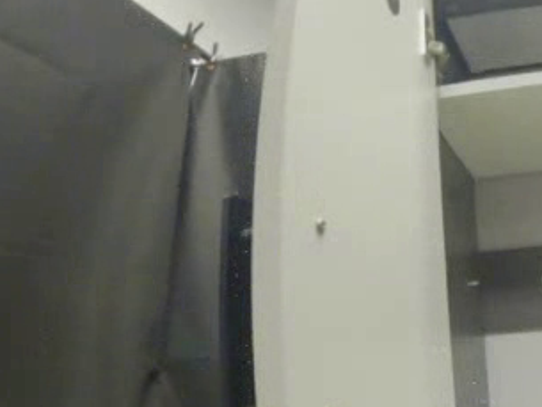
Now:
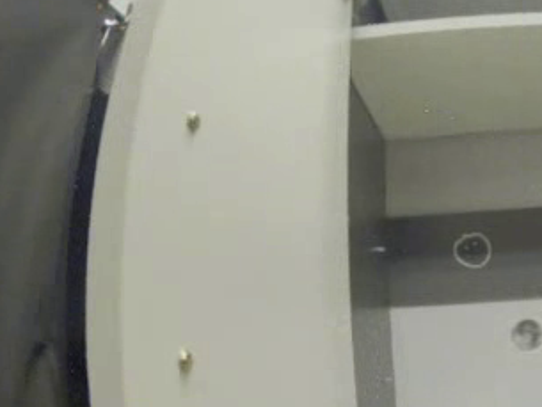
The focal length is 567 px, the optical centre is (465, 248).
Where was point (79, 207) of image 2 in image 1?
[184, 240]
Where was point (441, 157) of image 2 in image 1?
[527, 192]
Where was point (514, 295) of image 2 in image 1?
out of view
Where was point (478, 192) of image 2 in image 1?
out of view
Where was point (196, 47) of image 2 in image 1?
[312, 155]
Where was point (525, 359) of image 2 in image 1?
out of view
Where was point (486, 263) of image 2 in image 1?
out of view
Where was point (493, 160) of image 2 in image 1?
out of view
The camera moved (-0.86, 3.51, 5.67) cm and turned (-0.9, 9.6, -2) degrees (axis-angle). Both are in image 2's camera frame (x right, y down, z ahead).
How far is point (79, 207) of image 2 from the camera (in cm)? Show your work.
Match in image 1: (184, 240)
Lens distortion: too large to triangulate
Depth ~ 99.8 cm
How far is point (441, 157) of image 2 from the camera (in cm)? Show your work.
Match in image 1: (527, 192)
Lens distortion: too large to triangulate
Depth ~ 70.9 cm
